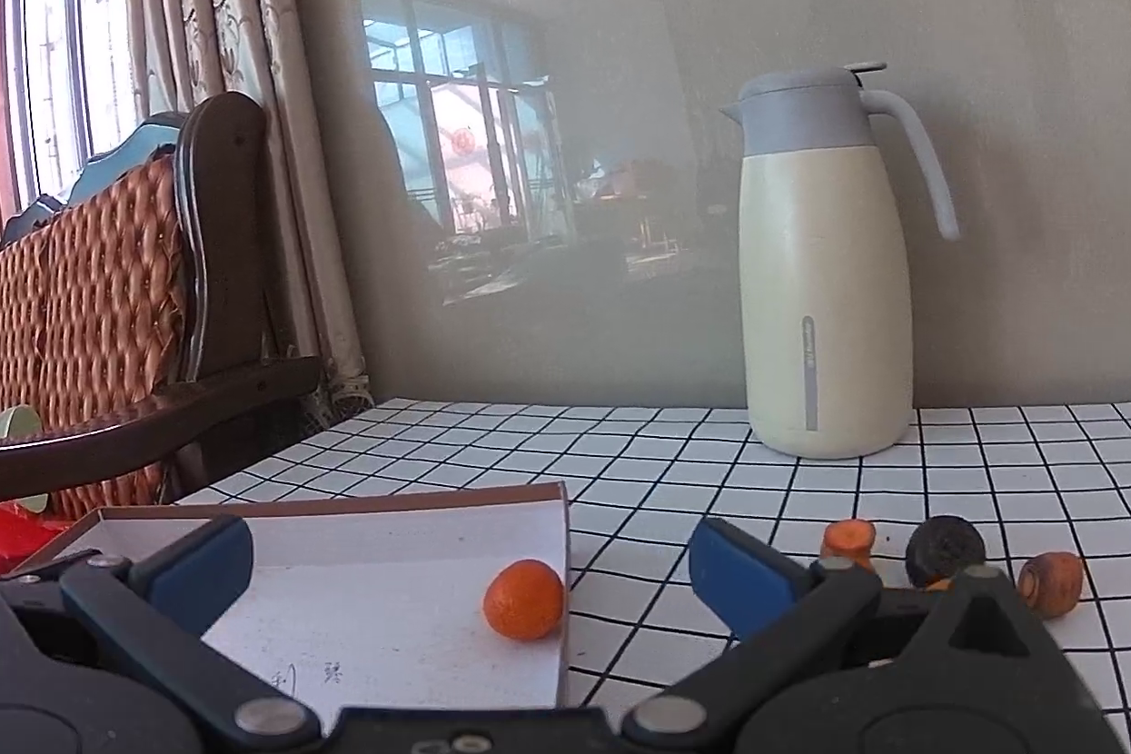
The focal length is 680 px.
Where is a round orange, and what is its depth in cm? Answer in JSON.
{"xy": [527, 592], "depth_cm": 29.0}
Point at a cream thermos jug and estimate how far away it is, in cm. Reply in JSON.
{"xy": [825, 260], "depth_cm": 39.8}
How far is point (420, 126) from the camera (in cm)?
71.9
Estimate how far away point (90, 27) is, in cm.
131.6
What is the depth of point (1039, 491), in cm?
30.2
